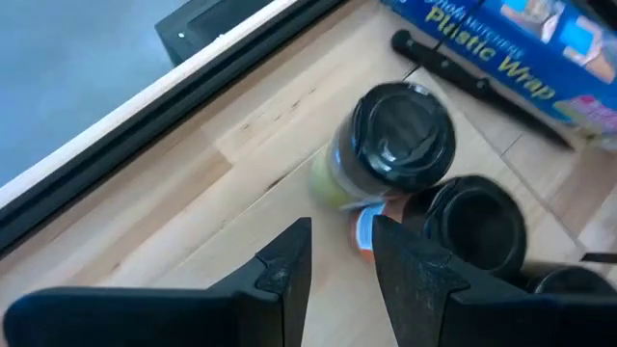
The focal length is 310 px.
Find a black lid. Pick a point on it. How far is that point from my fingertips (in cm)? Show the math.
Where the fingertips would meet: at (339, 230), depth: about 11.0 cm
Black lid: at (403, 141), depth: about 11.7 cm
Forward = object depth - fingertip depth = 11.7 - 11.0 = 0.7 cm
Right of the fingertips: about 2.5 cm
Down from the fingertips: about -3.2 cm
Total distance = sqrt(forward^2 + right^2 + down^2) = sqrt(0.7^2 + 2.5^2 + (-3.2)^2) = 4.1 cm
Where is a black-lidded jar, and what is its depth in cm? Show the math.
Position in the image: (387, 158)
Edges: (344, 122), (429, 186)
Apparent size = sqrt((429 - 344)^2 + (186 - 122)^2) = 106 px
Actual size: about 4.1 cm
Depth = focal length * actual size / apparent size = 310 * 4.1 / 106 = 12.0 cm
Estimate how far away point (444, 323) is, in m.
0.059
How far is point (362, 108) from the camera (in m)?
0.121
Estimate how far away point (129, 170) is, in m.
0.241
